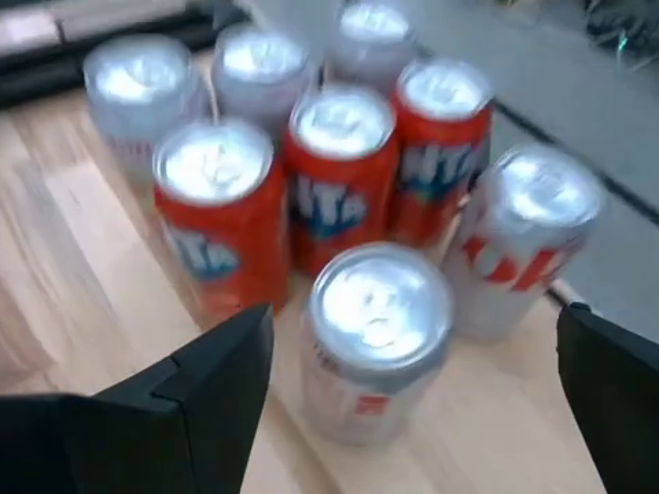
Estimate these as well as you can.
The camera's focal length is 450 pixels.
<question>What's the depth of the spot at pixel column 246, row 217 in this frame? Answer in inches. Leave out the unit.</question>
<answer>8.6</answer>
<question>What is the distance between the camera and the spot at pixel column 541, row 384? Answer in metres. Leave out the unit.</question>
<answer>0.281</answer>
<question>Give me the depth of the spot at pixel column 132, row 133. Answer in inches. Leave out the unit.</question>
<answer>10.1</answer>
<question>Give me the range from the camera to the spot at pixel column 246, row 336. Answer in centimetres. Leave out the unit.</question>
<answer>8.6</answer>
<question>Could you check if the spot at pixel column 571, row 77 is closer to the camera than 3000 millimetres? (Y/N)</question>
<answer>Y</answer>
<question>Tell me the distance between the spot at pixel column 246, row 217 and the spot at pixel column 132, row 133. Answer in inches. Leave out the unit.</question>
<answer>3.6</answer>
